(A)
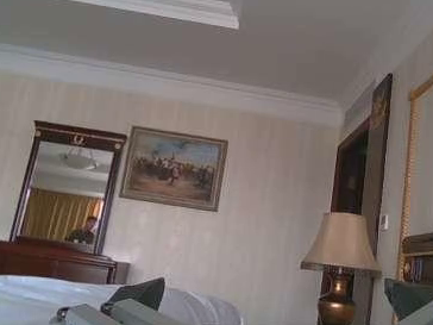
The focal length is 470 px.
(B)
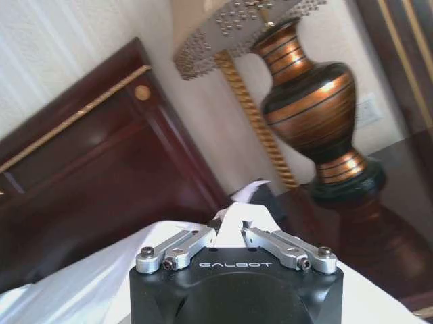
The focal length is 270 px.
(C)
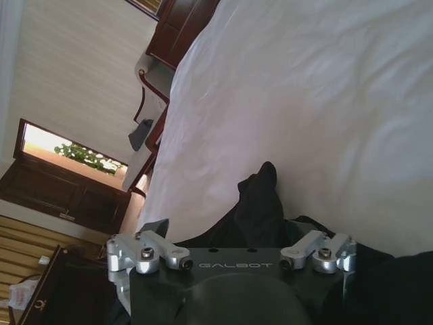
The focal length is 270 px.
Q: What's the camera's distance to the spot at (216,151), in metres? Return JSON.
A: {"estimate_m": 0.45}
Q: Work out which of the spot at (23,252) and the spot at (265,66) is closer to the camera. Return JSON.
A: {"estimate": "spot at (265,66)"}
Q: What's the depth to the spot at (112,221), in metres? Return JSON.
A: {"estimate_m": 4.55}
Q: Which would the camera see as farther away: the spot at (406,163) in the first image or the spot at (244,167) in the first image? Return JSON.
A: {"estimate": "spot at (244,167) in the first image"}
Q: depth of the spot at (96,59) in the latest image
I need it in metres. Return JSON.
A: {"estimate_m": 3.25}
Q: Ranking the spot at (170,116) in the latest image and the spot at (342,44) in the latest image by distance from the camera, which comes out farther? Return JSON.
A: {"estimate": "spot at (170,116) in the latest image"}
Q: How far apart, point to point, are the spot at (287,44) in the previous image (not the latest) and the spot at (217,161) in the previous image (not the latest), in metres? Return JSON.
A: {"estimate_m": 0.58}
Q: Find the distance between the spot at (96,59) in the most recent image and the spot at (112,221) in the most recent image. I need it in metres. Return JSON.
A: {"estimate_m": 2.64}
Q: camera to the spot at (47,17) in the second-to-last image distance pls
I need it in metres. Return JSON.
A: {"estimate_m": 1.09}
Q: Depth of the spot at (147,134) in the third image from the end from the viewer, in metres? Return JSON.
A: {"estimate_m": 3.80}
